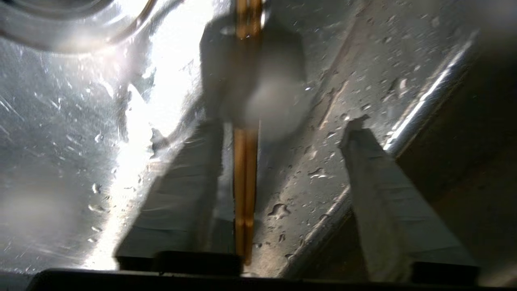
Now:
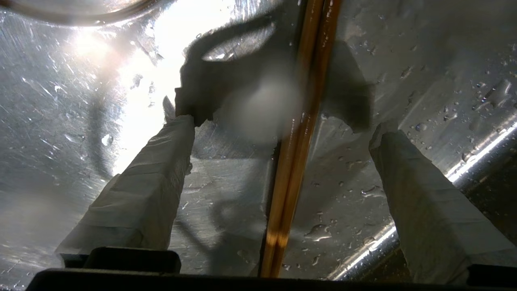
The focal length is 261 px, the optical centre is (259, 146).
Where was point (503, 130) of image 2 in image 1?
[408, 116]
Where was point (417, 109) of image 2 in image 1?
[338, 102]
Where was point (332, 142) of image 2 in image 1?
[276, 132]
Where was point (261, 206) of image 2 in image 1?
[227, 189]
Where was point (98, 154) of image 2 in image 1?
[92, 150]
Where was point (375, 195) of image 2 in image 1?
[320, 176]
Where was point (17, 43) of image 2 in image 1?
[30, 68]
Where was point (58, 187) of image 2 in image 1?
[61, 179]
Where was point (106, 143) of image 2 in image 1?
[98, 140]
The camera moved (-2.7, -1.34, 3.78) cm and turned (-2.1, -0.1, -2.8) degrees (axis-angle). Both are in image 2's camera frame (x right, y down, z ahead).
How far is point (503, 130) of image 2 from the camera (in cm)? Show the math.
Match in image 1: (408, 116)
Lens distortion: small
Corrected for the turn = (408, 116) rotated by (2.1, 0.1, 2.8) degrees = (411, 114)
Shift in x = 411 - 503 = -92 px
Pixels from centre = 411 - 259 = 152 px
Depth = (focal length * move right - pixels from centre * move ahead) / shift = (261 * (-2.7) - 152 * 3.78) / (-92) = (-704.7 - 574.56) / (-92) = -1279.26 / (-92) = 13.9 cm
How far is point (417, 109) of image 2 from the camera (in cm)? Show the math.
Match in image 1: (338, 102)
Lens distortion: small
Corrected for the turn = (338, 102) rotated by (2.1, 0.1, 2.8) degrees = (341, 96)
Shift in x = 341 - 417 = -76 px
Pixels from centre = 341 - 259 = 82 px
Depth = (focal length * move right - pixels from centre * move ahead) / shift = (261 * (-2.7) - 82 * 3.78) / (-76) = (-704.7 - 309.96) / (-76) = -1014.66 / (-76) = 13.4 cm
